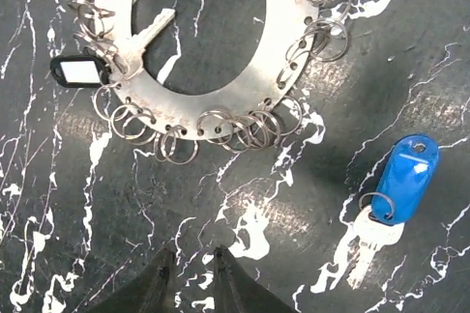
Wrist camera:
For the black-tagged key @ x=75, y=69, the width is 2.2 centimetres.
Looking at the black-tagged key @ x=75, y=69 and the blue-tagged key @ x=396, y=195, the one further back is the black-tagged key.
